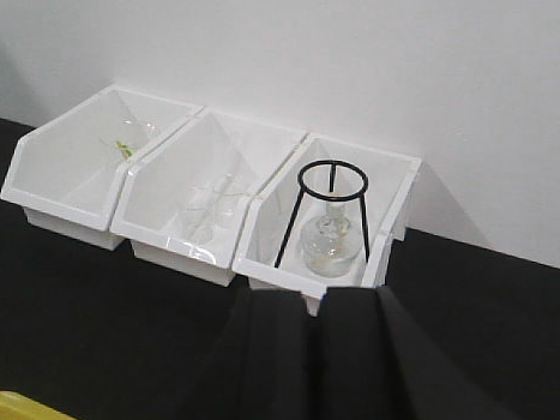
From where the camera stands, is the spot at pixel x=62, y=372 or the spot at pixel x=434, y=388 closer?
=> The spot at pixel x=434, y=388, I think.
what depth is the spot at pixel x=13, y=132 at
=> Its depth is about 99.8 centimeters.
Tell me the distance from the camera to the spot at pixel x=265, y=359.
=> The depth is 9.1 centimeters.
